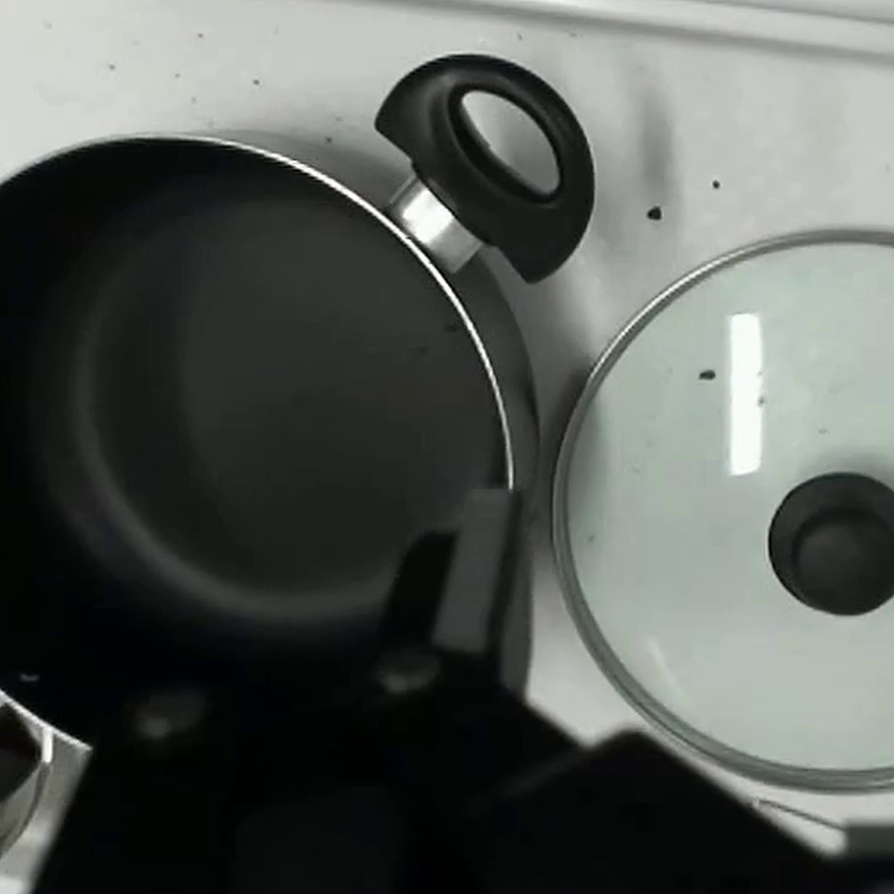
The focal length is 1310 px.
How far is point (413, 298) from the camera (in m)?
0.57
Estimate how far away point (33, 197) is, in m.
0.48
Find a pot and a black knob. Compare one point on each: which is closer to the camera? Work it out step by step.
Pot: pixel (202, 382), depth ≈ 59.2 cm
Black knob: pixel (844, 534), depth ≈ 50.7 cm
Depths: 50.7 < 59.2
Closer: black knob
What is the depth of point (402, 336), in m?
0.57
